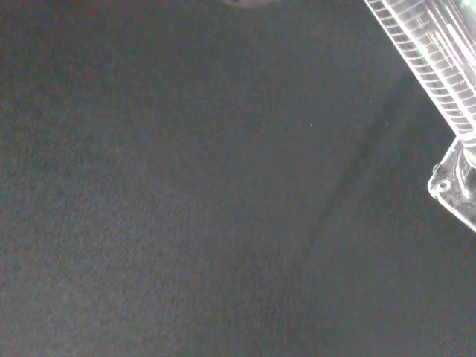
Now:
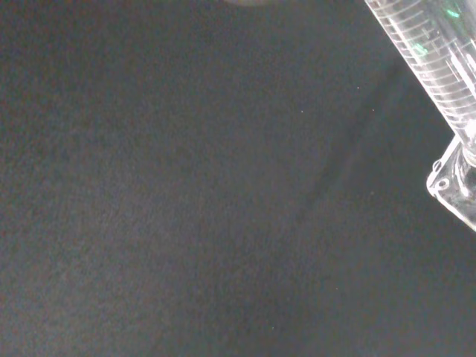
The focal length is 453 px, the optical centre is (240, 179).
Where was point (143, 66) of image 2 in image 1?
[146, 80]
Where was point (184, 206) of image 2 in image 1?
[189, 223]
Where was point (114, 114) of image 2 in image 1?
[117, 129]
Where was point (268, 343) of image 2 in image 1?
out of view
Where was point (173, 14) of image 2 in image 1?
[176, 28]
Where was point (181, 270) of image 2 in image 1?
[187, 290]
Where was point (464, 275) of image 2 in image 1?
out of view
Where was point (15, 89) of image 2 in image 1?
[17, 105]
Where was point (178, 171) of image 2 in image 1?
[183, 187]
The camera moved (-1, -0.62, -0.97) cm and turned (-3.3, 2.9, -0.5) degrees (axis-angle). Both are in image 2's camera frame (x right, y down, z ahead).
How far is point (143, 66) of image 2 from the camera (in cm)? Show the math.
Same point in image 1: (146, 80)
Lens distortion: small
With the camera's turn undone = (146, 80) rotated by (3.3, -2.9, 0.5) degrees = (121, 50)
Shift in x = 121 - 143 = -22 px
Pixels from centre = 121 - 240 = -119 px
Depth = (focal length * move right - pixels from centre * move ahead) / shift = (453 * (-1) - (-119) * (-0.97)) / (-22) = (-453 - 115.43) / (-22) = -568.43 / (-22) = 25.8 cm
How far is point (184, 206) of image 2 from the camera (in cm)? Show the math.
Same point in image 1: (189, 223)
Lens distortion: small
With the camera's turn undone = (189, 223) rotated by (3.3, -2.9, 0.5) degrees = (166, 196)
Shift in x = 166 - 184 = -18 px
Pixels from centre = 166 - 240 = -74 px
Depth = (focal length * move right - pixels from centre * move ahead) / shift = (453 * (-1) - (-74) * (-0.97)) / (-18) = (-453 - 71.78) / (-18) = -524.78 / (-18) = 29.2 cm
